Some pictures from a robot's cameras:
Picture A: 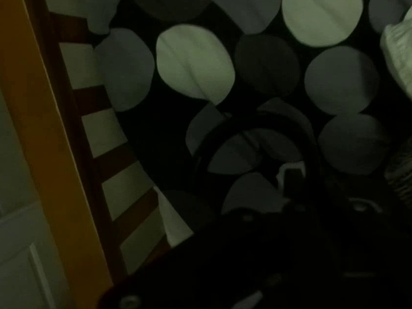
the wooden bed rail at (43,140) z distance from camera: 44.0 cm
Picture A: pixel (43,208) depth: 46.8 cm
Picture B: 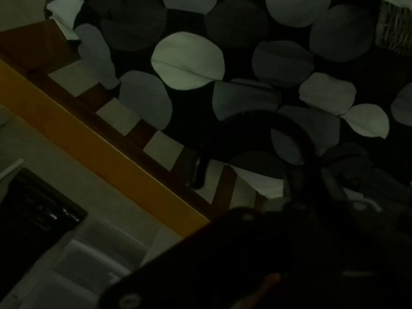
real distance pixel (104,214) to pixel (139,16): 149.0 cm
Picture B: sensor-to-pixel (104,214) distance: 191.3 cm
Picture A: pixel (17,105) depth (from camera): 43.2 cm
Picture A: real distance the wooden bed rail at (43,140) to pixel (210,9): 26.3 cm
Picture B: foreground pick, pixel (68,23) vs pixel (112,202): pixel (68,23)
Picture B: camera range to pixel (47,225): 181.7 cm
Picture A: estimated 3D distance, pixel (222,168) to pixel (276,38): 18.5 cm
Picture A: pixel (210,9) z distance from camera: 47.6 cm
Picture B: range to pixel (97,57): 62.9 cm
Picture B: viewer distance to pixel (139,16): 58.1 cm
